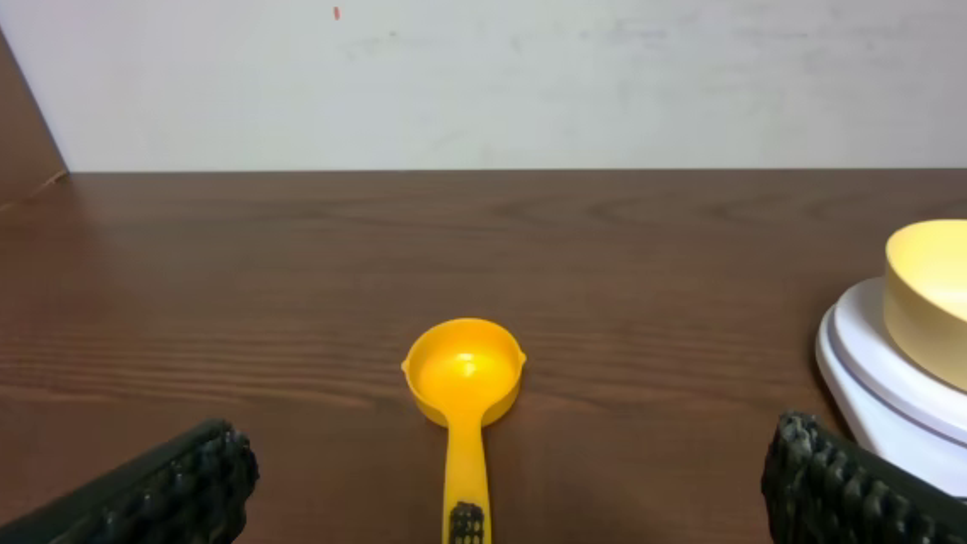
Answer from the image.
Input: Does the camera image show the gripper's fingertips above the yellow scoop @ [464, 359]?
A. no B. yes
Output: A
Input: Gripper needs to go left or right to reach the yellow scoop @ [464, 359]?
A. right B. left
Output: B
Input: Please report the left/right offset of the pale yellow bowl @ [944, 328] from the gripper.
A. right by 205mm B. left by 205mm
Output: A
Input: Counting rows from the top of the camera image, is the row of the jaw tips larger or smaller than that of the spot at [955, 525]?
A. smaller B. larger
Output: A
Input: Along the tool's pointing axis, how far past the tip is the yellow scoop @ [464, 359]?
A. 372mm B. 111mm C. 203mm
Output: C
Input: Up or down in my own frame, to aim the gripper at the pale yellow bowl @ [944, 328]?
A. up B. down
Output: B
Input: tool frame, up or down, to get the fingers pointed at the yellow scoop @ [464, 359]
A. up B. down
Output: B
